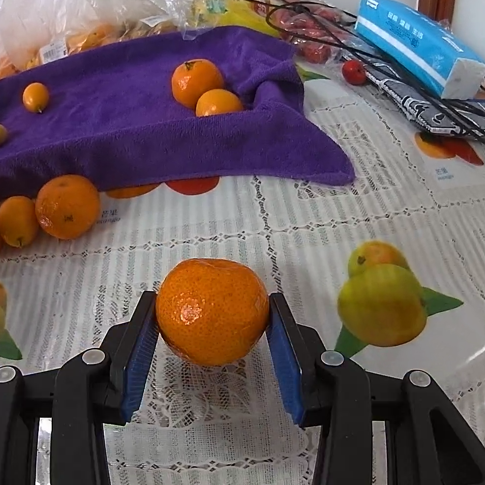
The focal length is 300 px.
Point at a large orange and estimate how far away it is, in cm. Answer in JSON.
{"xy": [211, 304], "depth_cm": 9.9}
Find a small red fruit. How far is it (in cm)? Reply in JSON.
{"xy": [353, 69], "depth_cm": 26.1}
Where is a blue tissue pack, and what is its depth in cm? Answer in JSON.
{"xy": [440, 60], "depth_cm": 20.5}
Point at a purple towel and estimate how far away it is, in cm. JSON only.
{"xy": [162, 144], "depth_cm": 18.6}
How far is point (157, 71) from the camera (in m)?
0.308
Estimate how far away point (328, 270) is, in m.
0.153
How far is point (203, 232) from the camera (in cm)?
17.6
